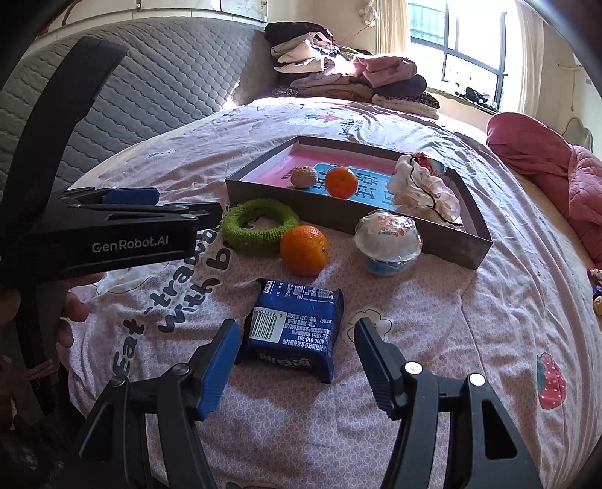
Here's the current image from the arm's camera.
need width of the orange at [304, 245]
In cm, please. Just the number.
3.6
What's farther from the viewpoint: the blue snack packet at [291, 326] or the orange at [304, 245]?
orange
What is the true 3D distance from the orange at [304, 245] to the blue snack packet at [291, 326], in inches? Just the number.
2.5
